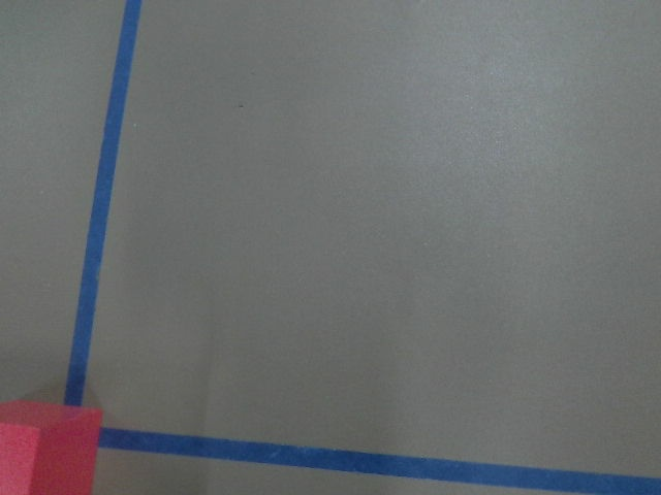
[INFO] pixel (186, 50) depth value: 282 mm
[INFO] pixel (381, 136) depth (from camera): 264 mm
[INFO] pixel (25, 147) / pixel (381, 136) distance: 208 mm
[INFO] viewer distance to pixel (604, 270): 243 mm
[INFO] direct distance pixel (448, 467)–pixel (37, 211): 261 mm
